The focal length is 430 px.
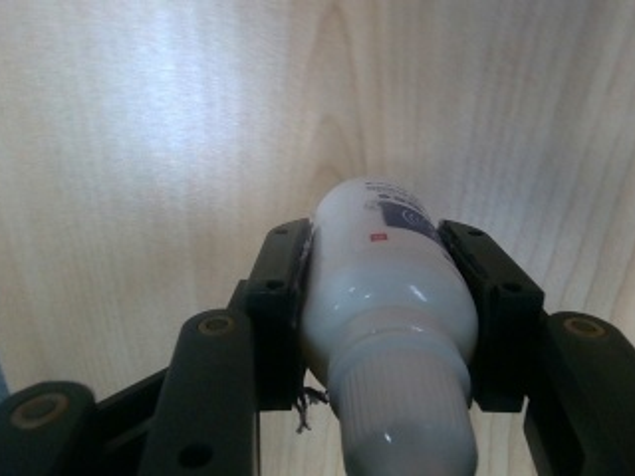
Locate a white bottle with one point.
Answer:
(387, 288)

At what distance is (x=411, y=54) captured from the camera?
0.410 ft

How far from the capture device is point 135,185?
0.463 feet

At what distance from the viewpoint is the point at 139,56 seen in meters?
0.125

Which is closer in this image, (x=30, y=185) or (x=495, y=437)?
(x=30, y=185)

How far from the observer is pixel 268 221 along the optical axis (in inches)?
5.77

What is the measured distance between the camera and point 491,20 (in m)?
0.121

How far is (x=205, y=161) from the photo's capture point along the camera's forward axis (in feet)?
0.452

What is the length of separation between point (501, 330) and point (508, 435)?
147mm

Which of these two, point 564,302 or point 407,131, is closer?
point 407,131

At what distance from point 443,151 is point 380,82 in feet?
0.099

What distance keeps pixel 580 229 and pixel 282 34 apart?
11.9 cm

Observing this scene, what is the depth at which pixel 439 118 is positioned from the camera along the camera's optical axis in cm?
13.3

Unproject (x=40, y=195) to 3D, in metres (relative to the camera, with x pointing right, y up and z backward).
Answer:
(-0.090, 0.014, -0.142)

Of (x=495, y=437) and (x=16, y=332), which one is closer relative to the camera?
(x=16, y=332)

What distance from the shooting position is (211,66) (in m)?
0.126

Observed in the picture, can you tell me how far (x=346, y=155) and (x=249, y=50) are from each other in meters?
0.042

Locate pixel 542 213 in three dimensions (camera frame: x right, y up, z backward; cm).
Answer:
(7.8, 0.9, -14.6)
